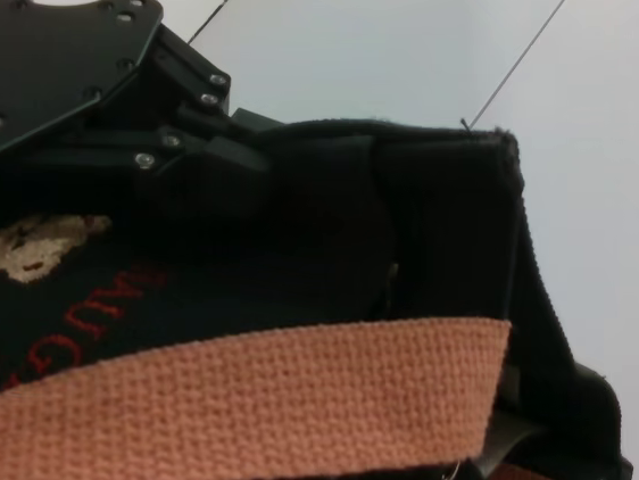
- the strap near column 234, row 399 depth (from camera): 105 mm.
- nearer item, the spot at column 393, row 11 vs the spot at column 49, row 24: The spot at column 49, row 24.
- camera range to the spot at column 437, row 221: 144 mm.
- deeper object, the spot at column 421, row 212 vs the spot at column 487, row 398: The spot at column 421, row 212.
